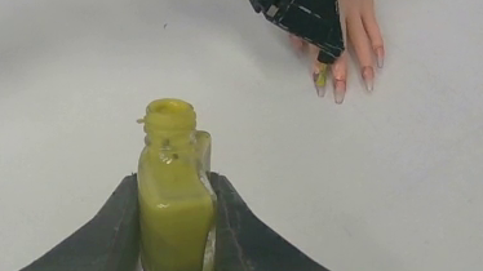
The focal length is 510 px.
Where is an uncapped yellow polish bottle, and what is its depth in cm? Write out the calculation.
Position in the image: (177, 214)
Opposite edges: (138, 201), (215, 198)
Span in the image = sqrt((215 - 138)^2 + (201 - 198)^2) = 77 px
True span: about 1.8 cm
Distance from the camera = focal length * true span / span in the image = 510 * 1.8 / 77 = 11.9 cm
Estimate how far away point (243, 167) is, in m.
0.462
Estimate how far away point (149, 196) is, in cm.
11.5
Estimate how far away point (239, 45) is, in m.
0.543
